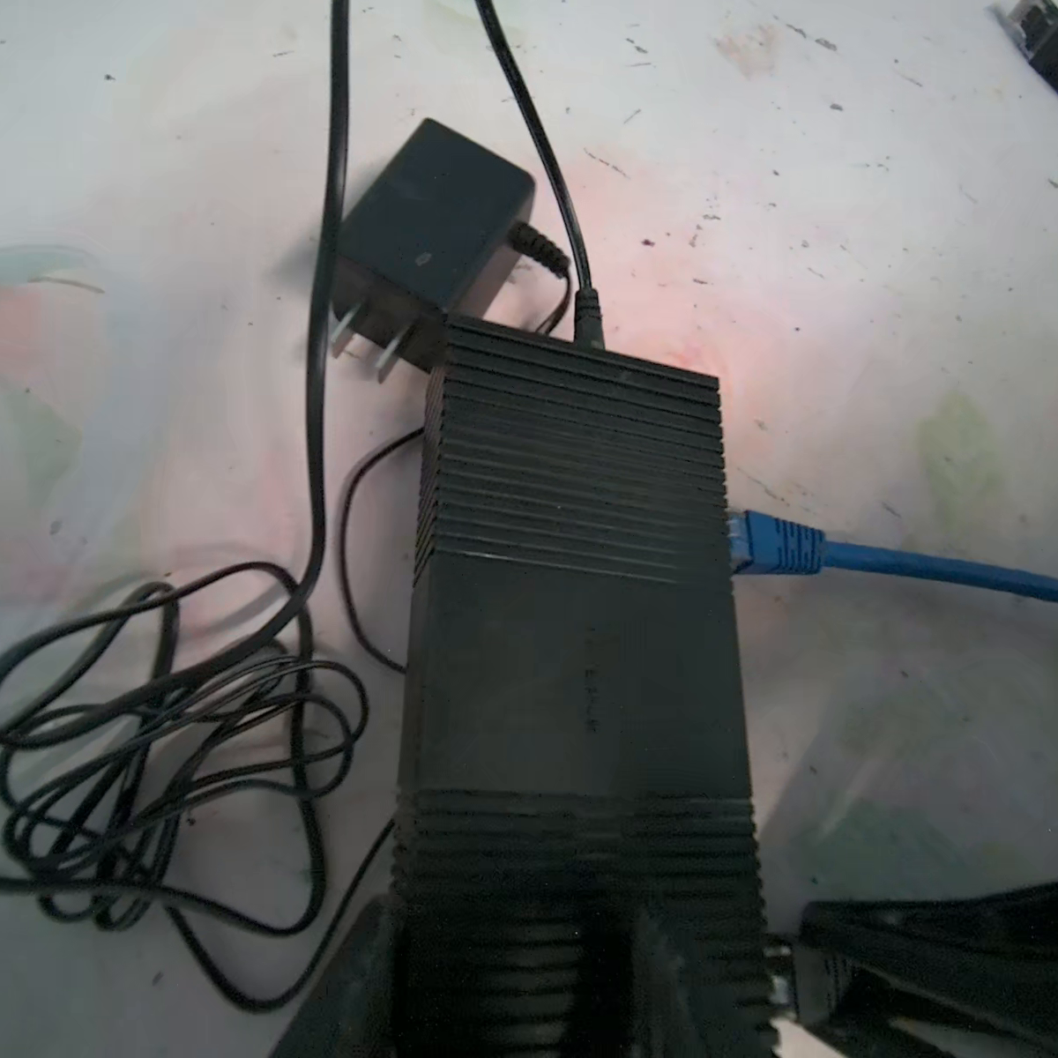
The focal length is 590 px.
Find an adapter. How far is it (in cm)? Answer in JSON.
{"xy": [426, 255], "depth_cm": 14.3}
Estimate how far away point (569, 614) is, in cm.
11.3
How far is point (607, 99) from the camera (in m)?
0.205
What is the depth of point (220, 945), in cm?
11.8
